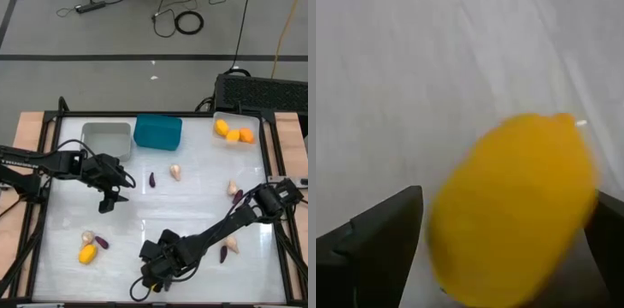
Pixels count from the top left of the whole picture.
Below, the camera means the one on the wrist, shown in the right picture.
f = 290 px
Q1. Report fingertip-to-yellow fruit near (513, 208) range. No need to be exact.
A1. 0.02 metres

